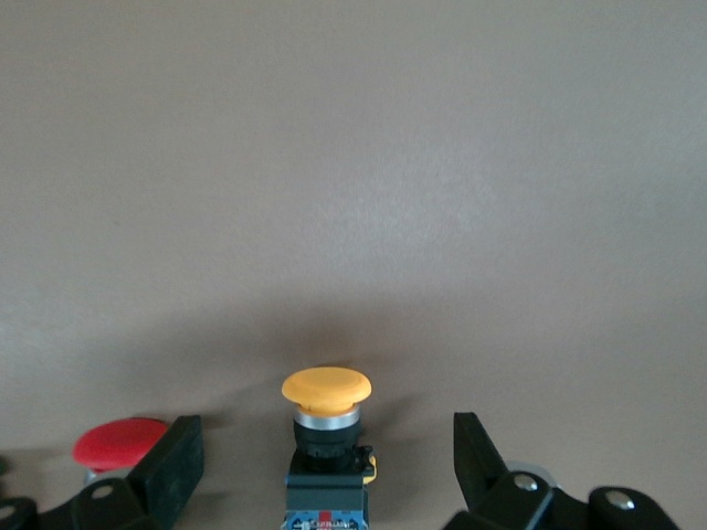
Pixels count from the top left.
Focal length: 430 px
Query: From the camera's view, which side of the red button at (116, 443) should I push, left or right, to slide it toward the yellow button at (326, 389)?
Result: left
Query: If horizontal pixel positions are counted from the image's left edge, is the red button at (116, 443)'s value smaller or larger than the gripper's?
Result: smaller
